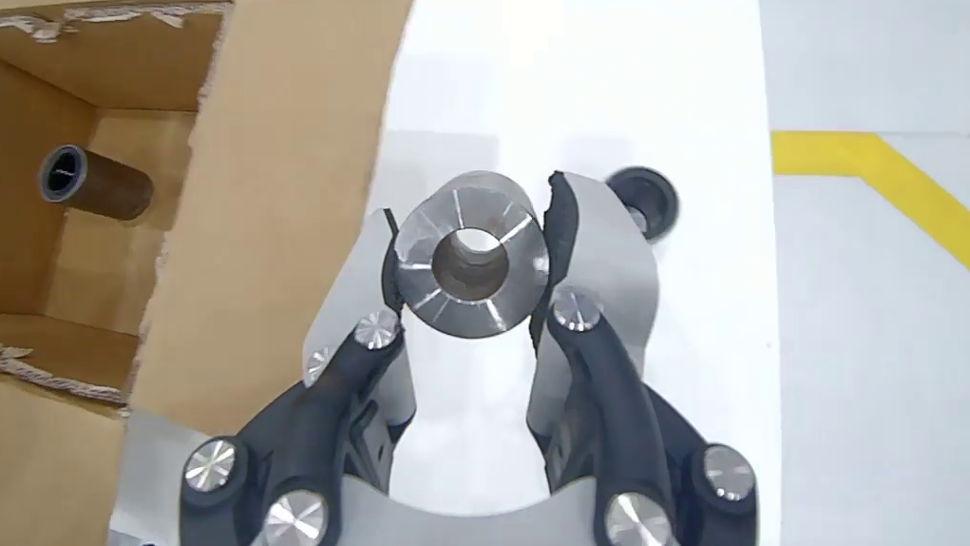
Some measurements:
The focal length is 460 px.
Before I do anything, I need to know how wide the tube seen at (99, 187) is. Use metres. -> 0.050 metres.
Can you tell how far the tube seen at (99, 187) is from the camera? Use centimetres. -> 37.3 centimetres.
